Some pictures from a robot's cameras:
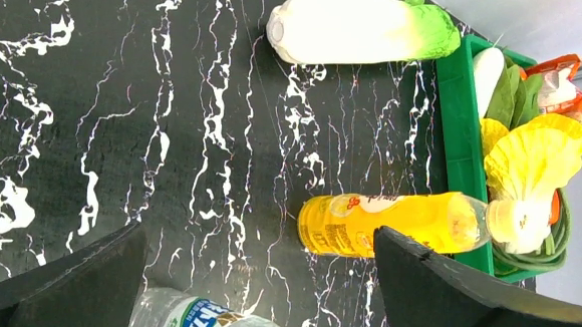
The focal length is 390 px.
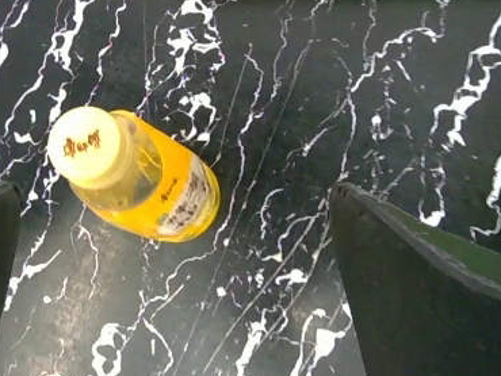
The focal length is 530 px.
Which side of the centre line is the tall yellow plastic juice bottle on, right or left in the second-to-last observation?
right
